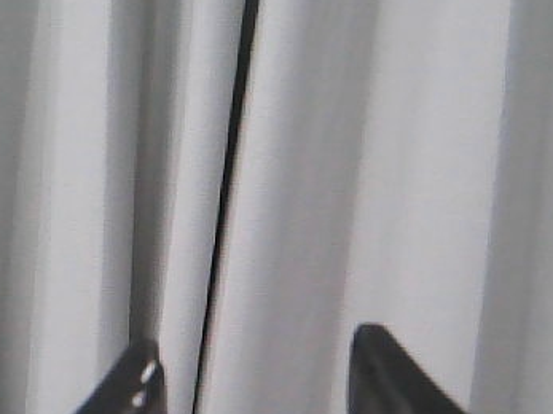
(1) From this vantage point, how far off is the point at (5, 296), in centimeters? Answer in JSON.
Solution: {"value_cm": 70.3}
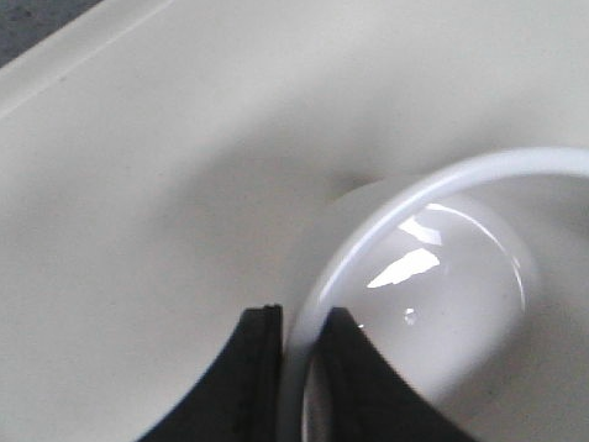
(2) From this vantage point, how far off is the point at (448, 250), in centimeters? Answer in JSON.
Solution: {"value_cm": 19.2}
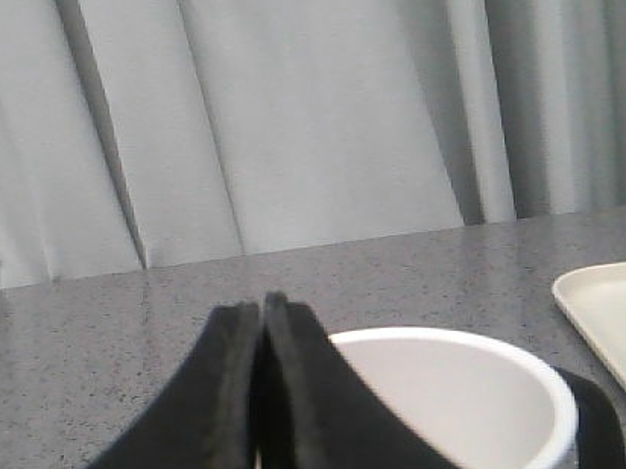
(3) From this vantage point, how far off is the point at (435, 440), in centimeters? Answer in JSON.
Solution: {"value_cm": 24.1}
